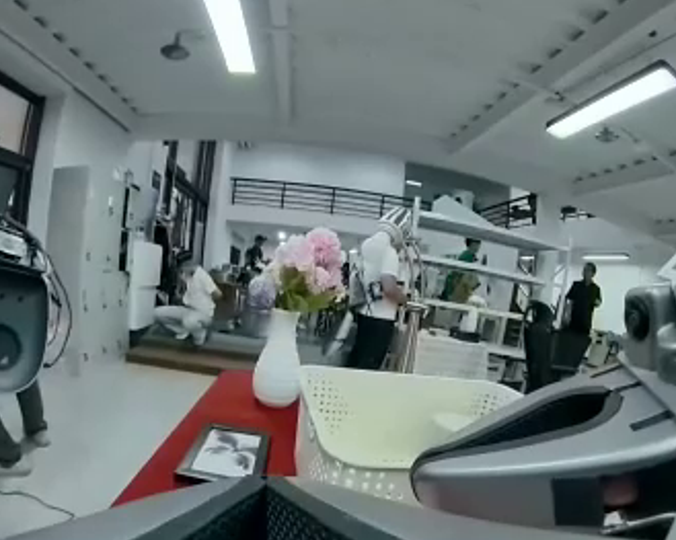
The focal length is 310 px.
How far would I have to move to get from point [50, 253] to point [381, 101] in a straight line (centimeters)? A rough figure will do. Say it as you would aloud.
three hundred thirty-five centimetres

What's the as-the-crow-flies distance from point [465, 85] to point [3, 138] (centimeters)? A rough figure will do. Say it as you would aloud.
three hundred ninety-three centimetres

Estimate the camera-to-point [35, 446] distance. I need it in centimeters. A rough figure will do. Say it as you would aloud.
ninety-six centimetres

